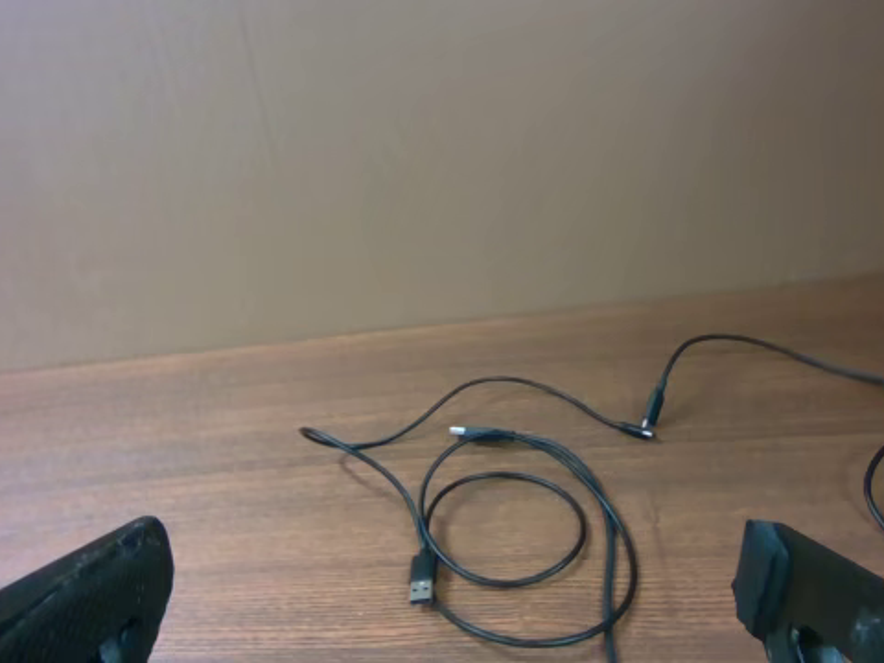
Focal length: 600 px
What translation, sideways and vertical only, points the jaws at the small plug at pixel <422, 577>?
Left by 23 mm, then down by 182 mm.
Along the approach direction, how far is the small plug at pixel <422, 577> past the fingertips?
164 mm.
